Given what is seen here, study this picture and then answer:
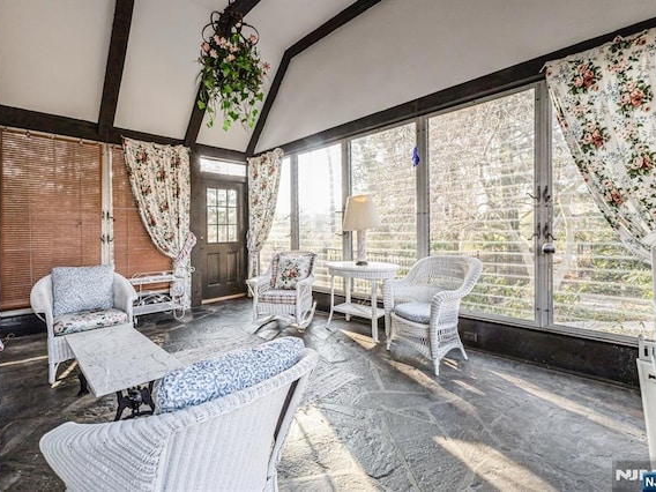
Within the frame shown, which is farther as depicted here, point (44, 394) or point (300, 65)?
point (300, 65)

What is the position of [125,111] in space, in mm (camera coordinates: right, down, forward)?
(-2768, -1834, 4265)

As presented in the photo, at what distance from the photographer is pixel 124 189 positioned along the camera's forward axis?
446 centimetres

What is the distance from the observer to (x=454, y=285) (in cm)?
305

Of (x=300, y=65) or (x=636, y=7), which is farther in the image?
(x=300, y=65)

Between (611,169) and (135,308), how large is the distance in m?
5.08

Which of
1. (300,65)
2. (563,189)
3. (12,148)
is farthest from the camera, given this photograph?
(300,65)

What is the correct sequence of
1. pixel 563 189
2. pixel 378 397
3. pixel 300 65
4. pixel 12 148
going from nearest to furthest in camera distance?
pixel 378 397, pixel 563 189, pixel 12 148, pixel 300 65

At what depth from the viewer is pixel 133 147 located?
14.5 feet

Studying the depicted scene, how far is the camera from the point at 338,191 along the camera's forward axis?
449cm

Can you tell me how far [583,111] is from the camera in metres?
2.45

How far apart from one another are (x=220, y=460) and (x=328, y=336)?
2.78m

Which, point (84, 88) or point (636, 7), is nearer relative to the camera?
point (636, 7)

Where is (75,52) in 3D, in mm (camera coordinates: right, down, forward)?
(-2894, -2215, 3562)

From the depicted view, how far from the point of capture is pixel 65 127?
401cm

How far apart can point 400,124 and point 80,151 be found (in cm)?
414

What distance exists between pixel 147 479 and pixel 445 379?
2.30 metres

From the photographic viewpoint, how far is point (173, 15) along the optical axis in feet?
12.3

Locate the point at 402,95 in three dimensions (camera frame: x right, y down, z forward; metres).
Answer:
(0.83, -1.69, 3.63)

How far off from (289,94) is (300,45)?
2.22 ft

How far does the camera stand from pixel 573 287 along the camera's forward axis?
2.67m

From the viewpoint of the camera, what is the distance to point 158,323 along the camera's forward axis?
4.20 metres

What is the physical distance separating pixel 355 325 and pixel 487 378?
1.72m
